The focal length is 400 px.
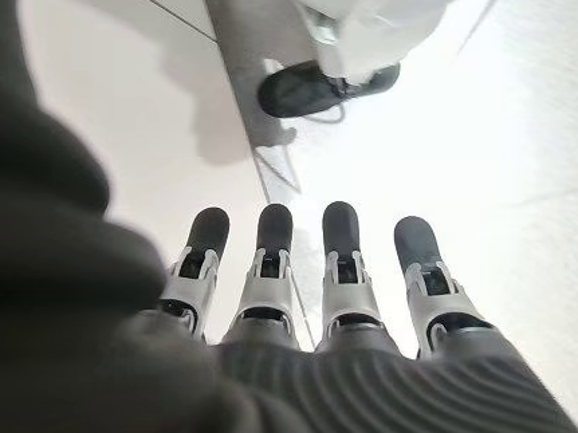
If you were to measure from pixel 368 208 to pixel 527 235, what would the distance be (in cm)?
20.6

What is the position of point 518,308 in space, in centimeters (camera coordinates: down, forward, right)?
(12.3, 54.2, 30.4)

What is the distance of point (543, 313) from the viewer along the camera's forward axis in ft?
1.771

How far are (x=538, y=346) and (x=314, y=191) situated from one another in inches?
14.36

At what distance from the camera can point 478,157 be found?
51.9 centimetres

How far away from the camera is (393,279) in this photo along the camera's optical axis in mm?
548

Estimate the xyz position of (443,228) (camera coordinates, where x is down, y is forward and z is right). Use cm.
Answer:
(1.6, 53.6, 20.3)

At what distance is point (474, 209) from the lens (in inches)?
20.85

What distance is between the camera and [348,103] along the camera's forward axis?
51.5 centimetres

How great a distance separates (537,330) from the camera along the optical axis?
21.38 inches

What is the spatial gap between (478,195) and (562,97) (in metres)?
0.147

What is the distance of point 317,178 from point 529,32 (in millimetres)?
299

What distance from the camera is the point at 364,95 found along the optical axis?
19.77 inches

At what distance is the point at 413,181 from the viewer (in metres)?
0.529

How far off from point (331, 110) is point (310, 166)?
7.6 cm

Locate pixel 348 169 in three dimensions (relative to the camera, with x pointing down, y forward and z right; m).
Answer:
(-0.062, 0.529, 0.077)

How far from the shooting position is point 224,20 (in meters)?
0.513

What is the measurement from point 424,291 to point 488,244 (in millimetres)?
493
